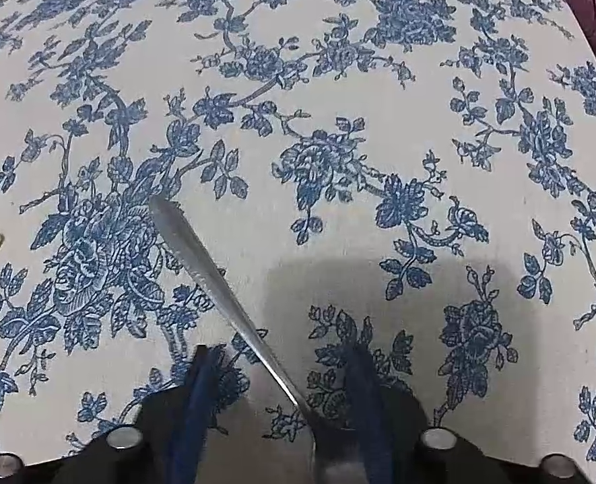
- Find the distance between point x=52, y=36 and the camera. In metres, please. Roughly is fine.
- Looks like 0.20 m.
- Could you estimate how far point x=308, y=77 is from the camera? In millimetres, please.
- Its depth is about 179 mm.
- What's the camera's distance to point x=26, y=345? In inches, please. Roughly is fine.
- It's roughly 5 in from the lens.
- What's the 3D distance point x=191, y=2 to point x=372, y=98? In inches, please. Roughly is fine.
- Approximately 5 in.
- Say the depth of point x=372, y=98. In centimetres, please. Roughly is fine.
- 18 cm.
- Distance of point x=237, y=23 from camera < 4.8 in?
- No
